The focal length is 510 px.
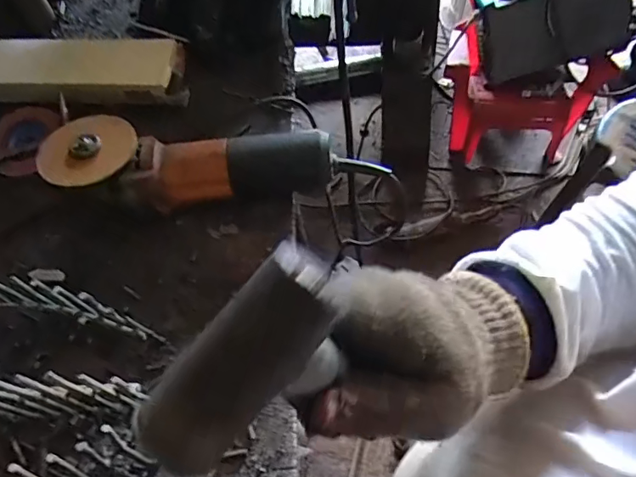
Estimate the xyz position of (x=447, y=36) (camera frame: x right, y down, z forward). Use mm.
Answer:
(490, -764, 1920)

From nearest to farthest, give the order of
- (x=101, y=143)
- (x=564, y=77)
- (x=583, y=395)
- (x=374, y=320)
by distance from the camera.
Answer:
(x=374, y=320) → (x=583, y=395) → (x=101, y=143) → (x=564, y=77)

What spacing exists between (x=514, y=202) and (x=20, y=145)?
1328 millimetres

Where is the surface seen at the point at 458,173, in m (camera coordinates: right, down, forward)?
(0.452, -0.208, 1.632)

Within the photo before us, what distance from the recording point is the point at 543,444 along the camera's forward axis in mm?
277

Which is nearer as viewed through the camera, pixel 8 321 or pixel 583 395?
pixel 583 395

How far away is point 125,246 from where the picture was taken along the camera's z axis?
0.533m

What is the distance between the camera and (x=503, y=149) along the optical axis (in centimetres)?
156.9

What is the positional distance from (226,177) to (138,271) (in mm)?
131

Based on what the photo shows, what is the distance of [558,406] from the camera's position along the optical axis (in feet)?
0.951

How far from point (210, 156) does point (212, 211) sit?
70 mm

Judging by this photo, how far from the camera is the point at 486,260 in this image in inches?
12.22

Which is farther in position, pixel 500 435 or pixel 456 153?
pixel 456 153

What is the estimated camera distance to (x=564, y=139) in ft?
5.121

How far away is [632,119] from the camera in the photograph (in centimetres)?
114.2

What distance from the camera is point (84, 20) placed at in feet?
2.418

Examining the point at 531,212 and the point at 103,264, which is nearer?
the point at 103,264

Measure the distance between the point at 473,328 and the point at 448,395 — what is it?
0.044 m

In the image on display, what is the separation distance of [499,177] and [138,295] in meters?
1.355

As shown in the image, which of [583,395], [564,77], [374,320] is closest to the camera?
[374,320]

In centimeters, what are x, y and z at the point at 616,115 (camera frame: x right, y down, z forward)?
(66.9, -27.7, 114.3)

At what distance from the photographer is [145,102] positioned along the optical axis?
0.634 metres

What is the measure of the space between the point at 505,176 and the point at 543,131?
0.170 meters
